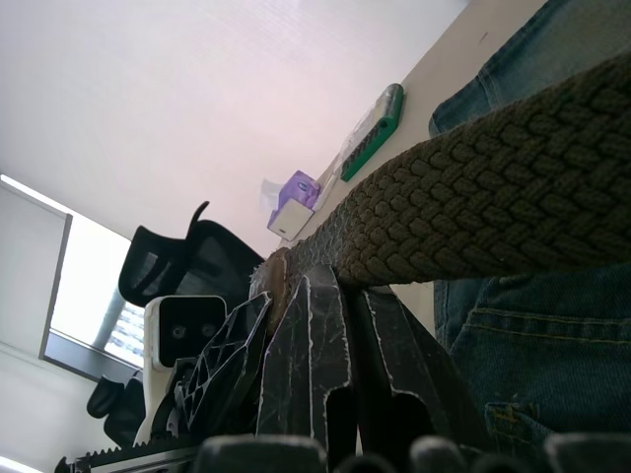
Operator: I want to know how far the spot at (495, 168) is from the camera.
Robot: 6.4 centimeters
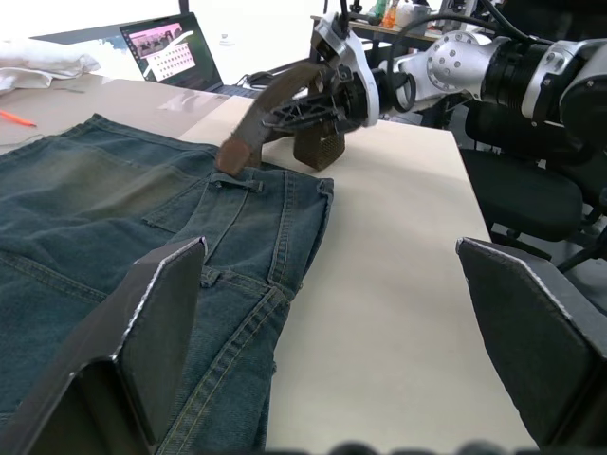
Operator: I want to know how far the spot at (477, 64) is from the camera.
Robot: 35.3 centimeters
